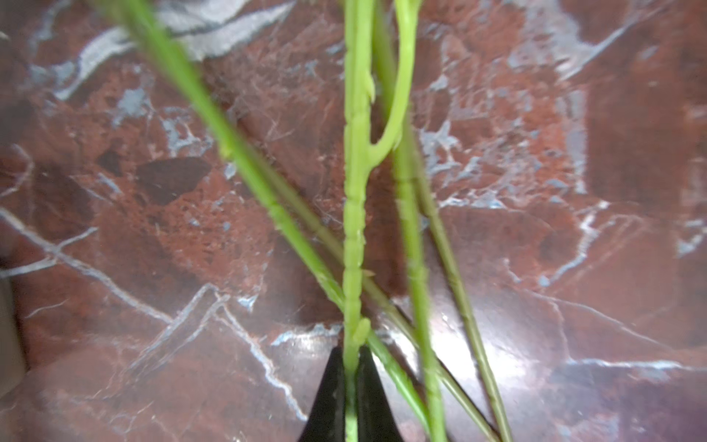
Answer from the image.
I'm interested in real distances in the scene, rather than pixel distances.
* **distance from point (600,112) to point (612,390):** 10 centimeters
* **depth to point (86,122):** 9 centimeters
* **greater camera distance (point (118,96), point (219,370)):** point (219,370)
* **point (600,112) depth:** 8 centimeters
